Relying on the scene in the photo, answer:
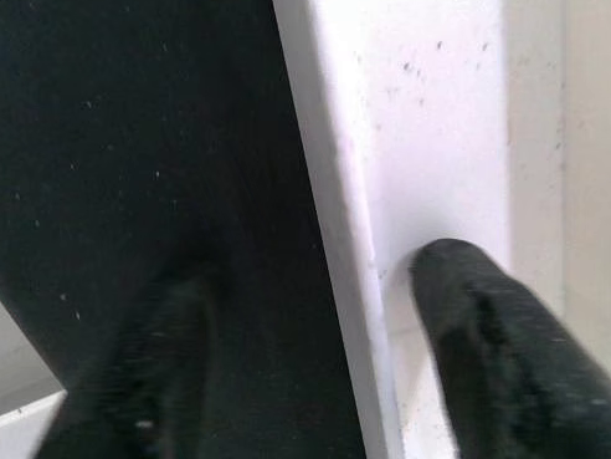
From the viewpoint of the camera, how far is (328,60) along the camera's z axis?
0.08 meters

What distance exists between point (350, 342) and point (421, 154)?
0.145 feet

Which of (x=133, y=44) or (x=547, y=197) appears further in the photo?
(x=547, y=197)

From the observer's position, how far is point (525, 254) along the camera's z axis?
0.406ft

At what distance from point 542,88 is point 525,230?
0.03 metres

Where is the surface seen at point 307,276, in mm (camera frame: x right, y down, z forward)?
(0, 10, 110)

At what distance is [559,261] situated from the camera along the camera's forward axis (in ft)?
0.43

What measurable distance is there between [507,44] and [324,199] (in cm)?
5.0

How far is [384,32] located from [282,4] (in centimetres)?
1.9

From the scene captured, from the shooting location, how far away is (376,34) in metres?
0.09

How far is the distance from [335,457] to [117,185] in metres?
0.09

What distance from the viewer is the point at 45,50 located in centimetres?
8.4

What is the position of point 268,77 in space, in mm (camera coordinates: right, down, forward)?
(-7, -29, 94)

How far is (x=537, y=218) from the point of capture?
12.4 cm

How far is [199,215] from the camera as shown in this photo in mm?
101

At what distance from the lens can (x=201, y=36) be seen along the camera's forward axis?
0.290 ft

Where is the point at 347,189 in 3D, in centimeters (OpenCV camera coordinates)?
(0.7, -0.7, 9.1)

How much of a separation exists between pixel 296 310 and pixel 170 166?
4.3cm

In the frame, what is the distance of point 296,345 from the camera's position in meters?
0.12
